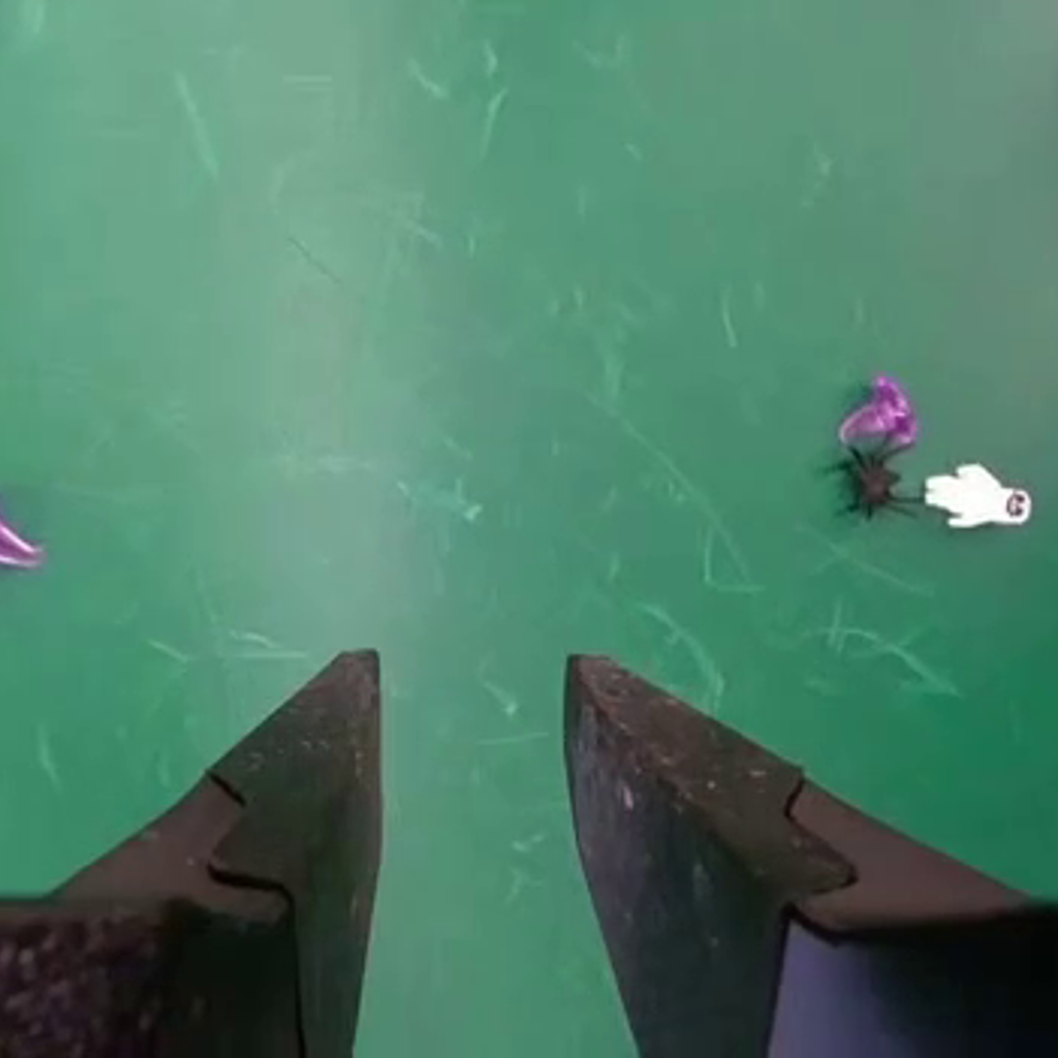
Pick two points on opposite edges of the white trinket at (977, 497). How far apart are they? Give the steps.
Physical size ≈ 3.8 cm
Edge pixels: (923, 497), (1029, 497)
Apparent size = 1029 - 923 = 106 px
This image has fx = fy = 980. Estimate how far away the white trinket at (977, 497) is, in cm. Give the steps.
Distance = focal length · physical size / apparent size = 980 · 3.8 / 106 = 35.1 cm
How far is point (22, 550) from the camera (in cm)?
26.1
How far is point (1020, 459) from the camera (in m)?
0.343
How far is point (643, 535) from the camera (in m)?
0.306
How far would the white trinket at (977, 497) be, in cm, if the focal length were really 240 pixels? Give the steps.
Distance = focal length · physical size / apparent size = 240 · 3.8 / 106 = 8.6 cm
